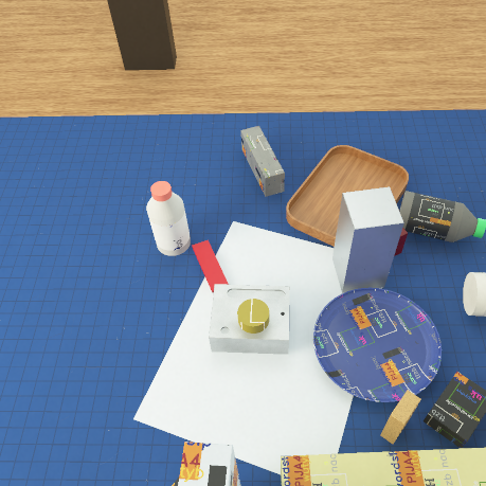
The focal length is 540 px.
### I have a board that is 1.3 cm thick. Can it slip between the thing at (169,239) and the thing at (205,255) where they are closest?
no

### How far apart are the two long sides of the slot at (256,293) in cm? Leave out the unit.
1.6

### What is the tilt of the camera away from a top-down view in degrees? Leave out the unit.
38

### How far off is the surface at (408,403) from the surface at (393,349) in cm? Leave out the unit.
13.0

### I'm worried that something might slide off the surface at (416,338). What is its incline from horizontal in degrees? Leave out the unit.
0

